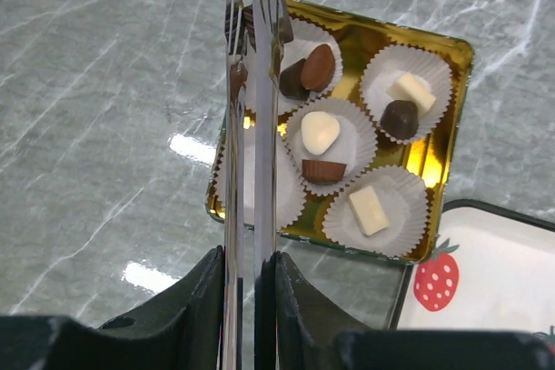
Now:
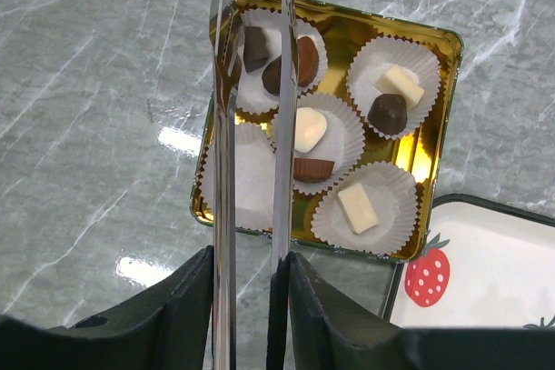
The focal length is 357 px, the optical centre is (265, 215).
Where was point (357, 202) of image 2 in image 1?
[368, 204]
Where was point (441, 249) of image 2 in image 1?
[451, 254]
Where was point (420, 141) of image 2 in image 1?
[430, 147]
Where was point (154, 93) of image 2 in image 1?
[173, 95]
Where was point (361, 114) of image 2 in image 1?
[373, 118]
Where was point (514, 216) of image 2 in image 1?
[524, 223]
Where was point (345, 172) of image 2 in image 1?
[357, 174]
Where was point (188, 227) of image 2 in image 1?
[201, 225]
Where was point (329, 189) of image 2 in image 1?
[340, 191]
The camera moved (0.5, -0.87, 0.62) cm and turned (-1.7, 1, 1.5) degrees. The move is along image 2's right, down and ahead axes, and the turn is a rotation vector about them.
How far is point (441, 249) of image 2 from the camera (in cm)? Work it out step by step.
Match in image 1: (451, 254)
Lens distortion: small
With the camera's turn undone = (451, 254) rotated by (1.7, -1, -1.5) degrees = (443, 238)
Shift in y = 238 - 249 = -11 px
Pixels from centre = 238 - 215 = 23 px
Depth = (focal length * move down - pixels from centre * move ahead) / shift = (357 * (-0.87) - 23 * 0.62) / (-11) = (-310.59 - 14.26) / (-11) = -324.85 / (-11) = 29.5 cm
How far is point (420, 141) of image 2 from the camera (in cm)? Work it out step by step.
Match in image 1: (430, 147)
Lens distortion: small
With the camera's turn undone = (430, 147) rotated by (1.7, -1, -1.5) degrees = (422, 132)
Shift in y = 132 - 141 = -9 px, too small to triangulate
Estimated depth ≈ 27.3 cm
